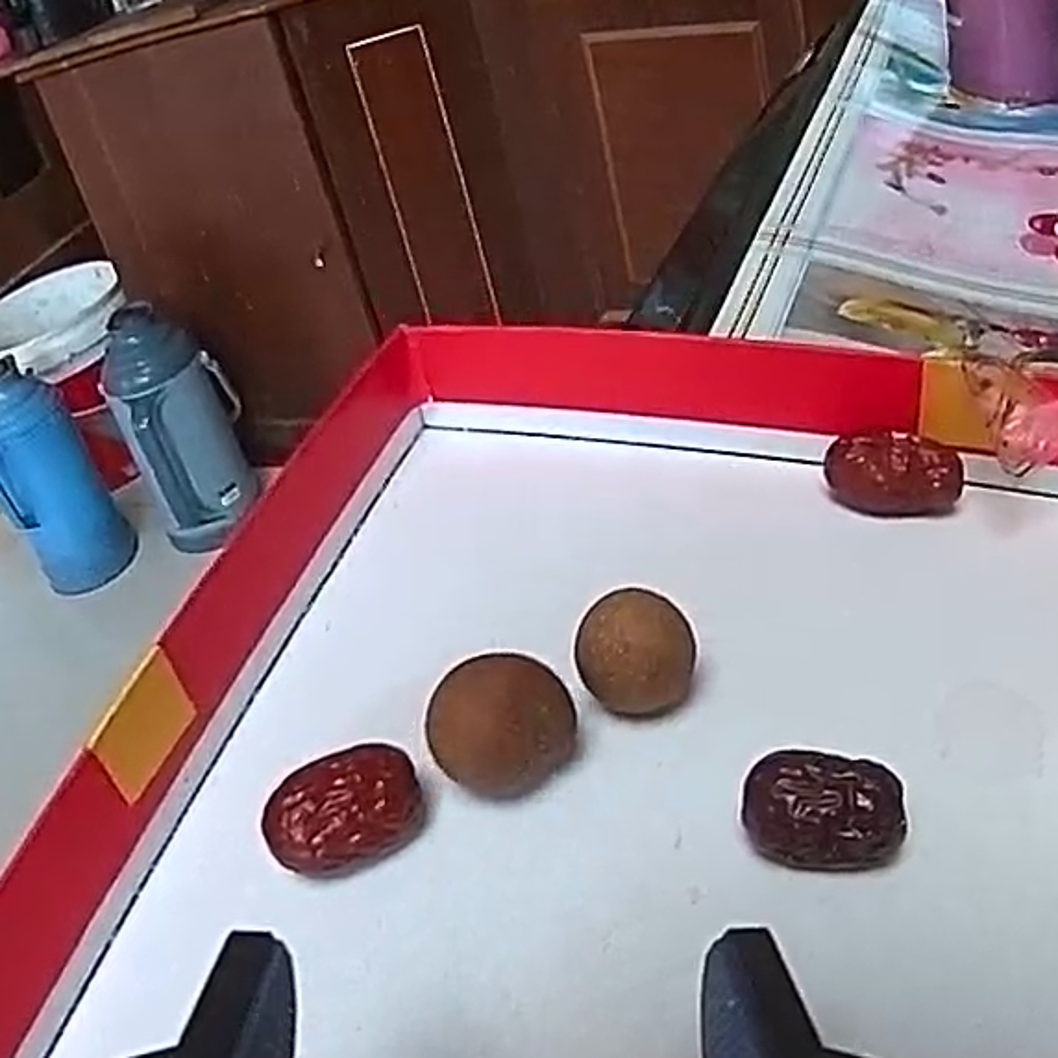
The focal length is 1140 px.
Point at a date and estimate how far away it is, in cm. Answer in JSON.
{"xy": [354, 805], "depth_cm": 18.5}
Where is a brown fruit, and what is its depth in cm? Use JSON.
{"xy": [498, 722], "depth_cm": 18.5}
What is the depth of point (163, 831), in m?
0.20
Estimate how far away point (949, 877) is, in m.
0.17
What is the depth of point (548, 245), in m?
1.50
